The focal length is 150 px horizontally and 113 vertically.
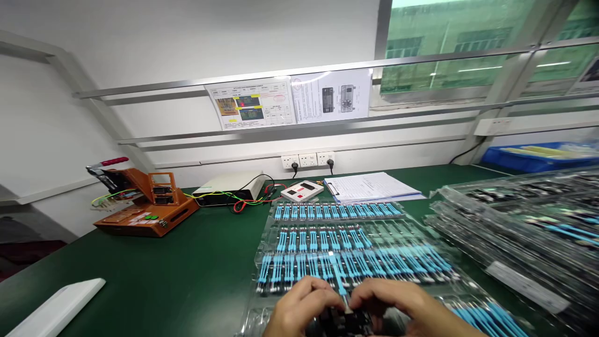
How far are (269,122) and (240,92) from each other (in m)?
0.162

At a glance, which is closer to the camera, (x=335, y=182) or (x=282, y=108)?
(x=282, y=108)

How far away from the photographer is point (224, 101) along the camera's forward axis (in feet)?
1.787

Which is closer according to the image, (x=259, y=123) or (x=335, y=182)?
(x=259, y=123)

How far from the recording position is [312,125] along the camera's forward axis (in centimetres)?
67.1

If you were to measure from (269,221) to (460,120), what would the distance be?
3.259 feet

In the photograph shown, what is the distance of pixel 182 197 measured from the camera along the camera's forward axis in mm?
516

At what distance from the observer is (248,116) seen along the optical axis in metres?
0.574

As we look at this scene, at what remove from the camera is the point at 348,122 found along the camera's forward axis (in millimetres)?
662

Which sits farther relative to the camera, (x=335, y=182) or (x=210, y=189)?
(x=335, y=182)

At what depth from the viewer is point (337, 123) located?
26.12 inches

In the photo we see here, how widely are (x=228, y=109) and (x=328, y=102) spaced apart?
1.261 feet

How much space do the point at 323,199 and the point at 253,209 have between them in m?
0.261

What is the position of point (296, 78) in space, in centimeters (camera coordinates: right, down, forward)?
(-0.1, -41.9, 50.7)

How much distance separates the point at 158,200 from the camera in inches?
20.22

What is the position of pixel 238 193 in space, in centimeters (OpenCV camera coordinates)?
(-21.0, 11.2, 52.1)

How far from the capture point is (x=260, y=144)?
2.431 feet

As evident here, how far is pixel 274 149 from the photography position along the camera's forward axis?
0.748 meters

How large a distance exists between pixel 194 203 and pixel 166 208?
78mm

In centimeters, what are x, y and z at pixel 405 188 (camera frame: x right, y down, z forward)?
(41.6, 9.6, 56.1)

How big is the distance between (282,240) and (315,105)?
1.946ft
